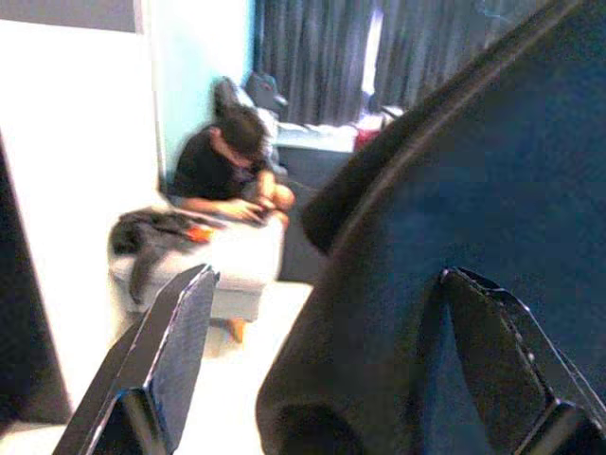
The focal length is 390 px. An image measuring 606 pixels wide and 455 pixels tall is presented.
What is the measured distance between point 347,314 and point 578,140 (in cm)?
7.8

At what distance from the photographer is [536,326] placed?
78 mm

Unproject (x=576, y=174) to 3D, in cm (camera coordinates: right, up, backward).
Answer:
(7.5, 1.4, -10.6)

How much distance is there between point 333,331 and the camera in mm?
99

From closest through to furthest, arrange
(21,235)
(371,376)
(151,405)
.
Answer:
1. (151,405)
2. (371,376)
3. (21,235)

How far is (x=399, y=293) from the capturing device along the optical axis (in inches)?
3.98

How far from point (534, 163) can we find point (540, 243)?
0.023 meters

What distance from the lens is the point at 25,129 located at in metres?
0.872

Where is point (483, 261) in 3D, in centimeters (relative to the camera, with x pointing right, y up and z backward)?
(5.1, -1.0, -10.9)

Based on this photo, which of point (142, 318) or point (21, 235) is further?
point (21, 235)

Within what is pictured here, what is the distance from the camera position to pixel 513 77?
0.335ft

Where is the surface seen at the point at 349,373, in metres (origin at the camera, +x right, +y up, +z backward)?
(0.011, -0.038, -0.099)

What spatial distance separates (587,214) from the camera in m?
0.109

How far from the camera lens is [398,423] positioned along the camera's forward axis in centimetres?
10.4

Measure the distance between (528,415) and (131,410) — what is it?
7.0cm

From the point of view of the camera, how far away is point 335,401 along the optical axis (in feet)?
0.325

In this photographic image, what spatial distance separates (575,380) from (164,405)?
0.243 feet

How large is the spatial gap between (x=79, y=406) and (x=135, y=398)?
0.57 inches

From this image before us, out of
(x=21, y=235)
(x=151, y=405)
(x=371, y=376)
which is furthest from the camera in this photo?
(x=21, y=235)

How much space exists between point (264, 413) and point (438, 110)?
0.099 m

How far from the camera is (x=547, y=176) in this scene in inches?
4.21

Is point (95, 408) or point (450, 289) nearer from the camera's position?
point (95, 408)
